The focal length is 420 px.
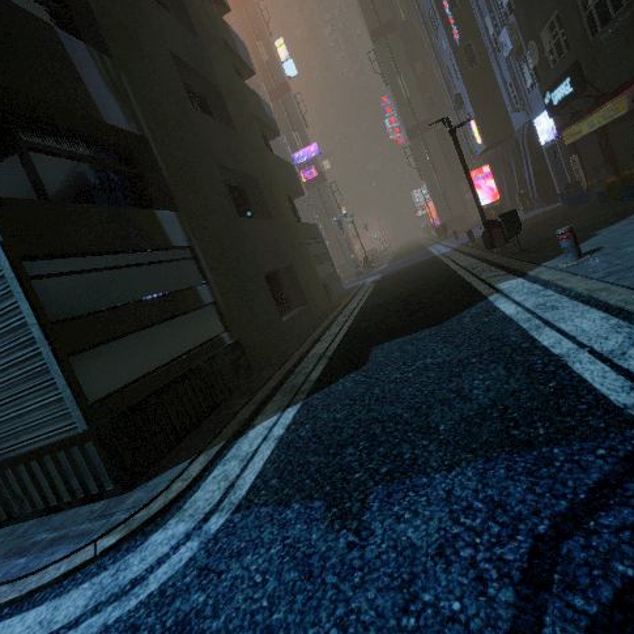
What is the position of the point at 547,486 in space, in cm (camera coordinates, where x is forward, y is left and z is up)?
(225, -120, -89)

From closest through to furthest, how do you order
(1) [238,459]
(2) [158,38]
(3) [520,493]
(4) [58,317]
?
1. (3) [520,493]
2. (1) [238,459]
3. (4) [58,317]
4. (2) [158,38]

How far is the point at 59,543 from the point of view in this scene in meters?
3.85

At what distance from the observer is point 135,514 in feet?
12.8

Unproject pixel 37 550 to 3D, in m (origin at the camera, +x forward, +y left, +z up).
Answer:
(3.88, 2.71, -2.26)

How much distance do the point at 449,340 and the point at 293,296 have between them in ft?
29.6

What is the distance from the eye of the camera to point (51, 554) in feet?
12.0

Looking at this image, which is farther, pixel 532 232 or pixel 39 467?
pixel 532 232

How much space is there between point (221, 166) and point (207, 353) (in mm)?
6278

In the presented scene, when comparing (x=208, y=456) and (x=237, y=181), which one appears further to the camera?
(x=237, y=181)

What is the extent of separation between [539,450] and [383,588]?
127cm

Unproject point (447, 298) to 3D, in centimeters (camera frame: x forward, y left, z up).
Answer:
(835, -253, 35)

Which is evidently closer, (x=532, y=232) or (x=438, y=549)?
(x=438, y=549)

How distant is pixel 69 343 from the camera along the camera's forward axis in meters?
4.55

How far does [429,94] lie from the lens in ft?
129

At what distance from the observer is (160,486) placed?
4.27 meters

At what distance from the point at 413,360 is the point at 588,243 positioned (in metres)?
4.84

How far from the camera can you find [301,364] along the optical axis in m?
7.96

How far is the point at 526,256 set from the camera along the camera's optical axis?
30.0 ft

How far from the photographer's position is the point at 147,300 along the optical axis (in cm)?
619

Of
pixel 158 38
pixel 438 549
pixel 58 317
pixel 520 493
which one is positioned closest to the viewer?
pixel 438 549

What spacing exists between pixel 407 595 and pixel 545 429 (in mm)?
1468

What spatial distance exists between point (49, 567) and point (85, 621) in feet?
4.08
